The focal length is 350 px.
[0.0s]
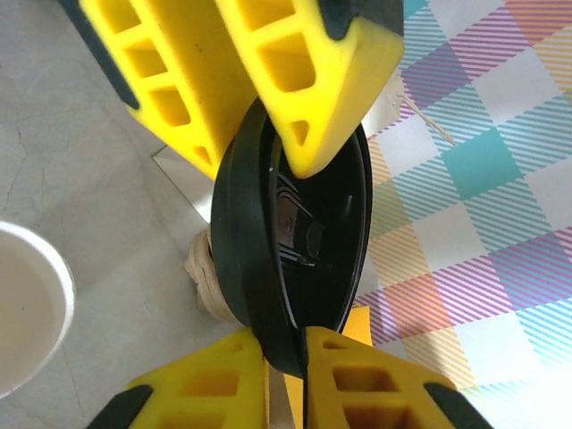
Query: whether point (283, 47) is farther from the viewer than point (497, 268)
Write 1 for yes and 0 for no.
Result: 0
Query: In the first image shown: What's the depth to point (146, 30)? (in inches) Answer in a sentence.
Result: Relative to the camera, point (146, 30) sits at a depth of 3.0 inches.
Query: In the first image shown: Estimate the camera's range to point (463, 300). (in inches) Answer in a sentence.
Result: The estimated depth of point (463, 300) from the camera is 21.1 inches.
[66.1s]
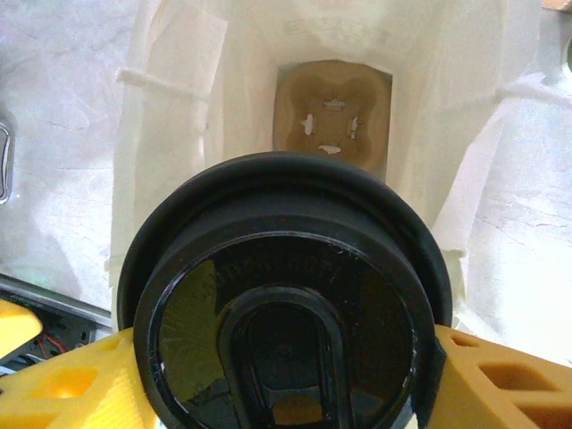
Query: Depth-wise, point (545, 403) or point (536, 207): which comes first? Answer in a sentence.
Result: Between point (536, 207) and point (545, 403), the nearer to the camera turns out to be point (545, 403).
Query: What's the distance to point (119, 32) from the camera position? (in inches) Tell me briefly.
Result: From the lens, point (119, 32) is about 15.8 inches away.
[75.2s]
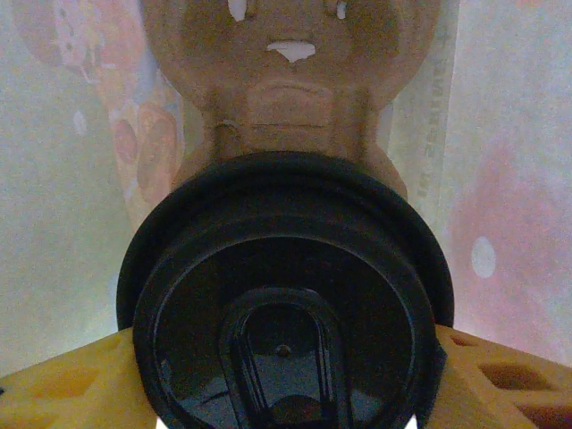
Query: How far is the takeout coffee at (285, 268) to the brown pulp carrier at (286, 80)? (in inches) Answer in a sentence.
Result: The takeout coffee at (285, 268) and the brown pulp carrier at (286, 80) are 2.2 inches apart.
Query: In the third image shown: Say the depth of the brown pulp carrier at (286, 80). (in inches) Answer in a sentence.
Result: The estimated depth of the brown pulp carrier at (286, 80) from the camera is 4.0 inches.
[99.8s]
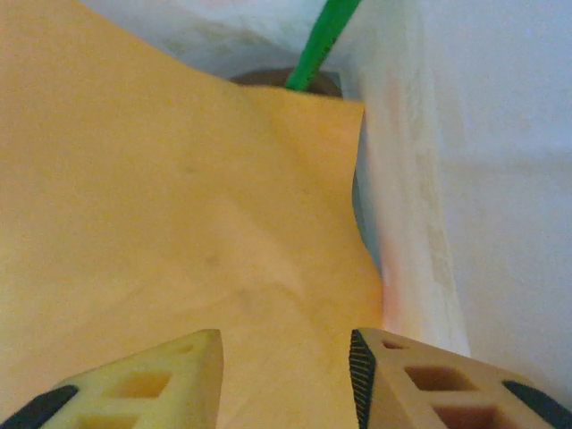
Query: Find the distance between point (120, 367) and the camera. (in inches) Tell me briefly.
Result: The camera depth at point (120, 367) is 2.8 inches.
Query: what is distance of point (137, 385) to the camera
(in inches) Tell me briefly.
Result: The distance between the lens and point (137, 385) is 2.8 inches.
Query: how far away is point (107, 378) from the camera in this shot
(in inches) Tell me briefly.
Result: From the lens, point (107, 378) is about 2.6 inches away.
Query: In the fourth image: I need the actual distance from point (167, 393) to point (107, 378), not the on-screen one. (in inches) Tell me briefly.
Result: The distance of point (167, 393) from point (107, 378) is about 0.6 inches.
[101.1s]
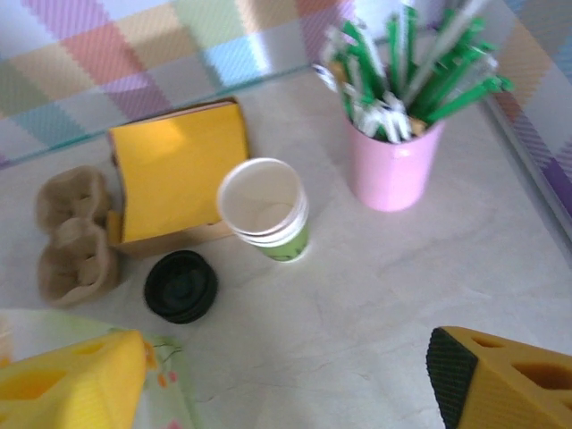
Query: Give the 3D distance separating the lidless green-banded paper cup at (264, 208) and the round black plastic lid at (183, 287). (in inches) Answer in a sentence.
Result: The round black plastic lid at (183, 287) lies at a distance from the lidless green-banded paper cup at (264, 208) of about 6.0 inches.
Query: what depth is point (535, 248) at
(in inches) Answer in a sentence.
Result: From the viewpoint of this photo, point (535, 248) is 16.4 inches away.
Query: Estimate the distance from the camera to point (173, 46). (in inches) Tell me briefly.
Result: From the lens, point (173, 46) is about 21.7 inches away.
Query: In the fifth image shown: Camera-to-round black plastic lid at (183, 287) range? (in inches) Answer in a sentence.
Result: The depth of the round black plastic lid at (183, 287) is 18.1 inches.
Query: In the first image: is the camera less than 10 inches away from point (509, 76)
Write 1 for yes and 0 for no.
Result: 0
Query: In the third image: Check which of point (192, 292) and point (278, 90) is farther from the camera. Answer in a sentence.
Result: Of point (192, 292) and point (278, 90), the one sitting further away is point (278, 90).
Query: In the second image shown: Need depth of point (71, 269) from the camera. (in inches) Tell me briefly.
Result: Measured from the camera, point (71, 269) is 17.6 inches away.
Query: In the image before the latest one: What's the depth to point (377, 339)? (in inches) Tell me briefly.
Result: The distance from the camera to point (377, 339) is 3.2 inches.
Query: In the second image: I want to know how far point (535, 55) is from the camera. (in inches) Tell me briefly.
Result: From the lens, point (535, 55) is about 13.2 inches away.
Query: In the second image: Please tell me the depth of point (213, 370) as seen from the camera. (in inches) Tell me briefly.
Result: The distance between the lens and point (213, 370) is 3.2 inches.
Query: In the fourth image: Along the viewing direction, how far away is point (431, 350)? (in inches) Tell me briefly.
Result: The distance between the lens and point (431, 350) is 2.9 inches.
